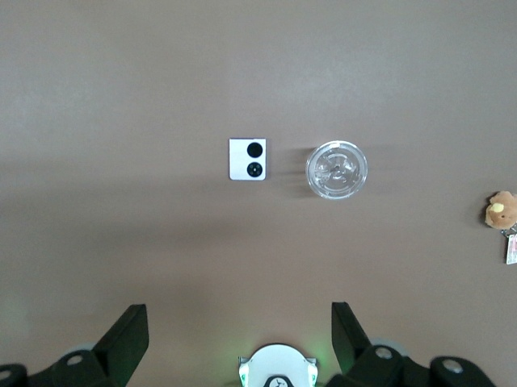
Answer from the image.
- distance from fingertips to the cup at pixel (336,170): 393 mm
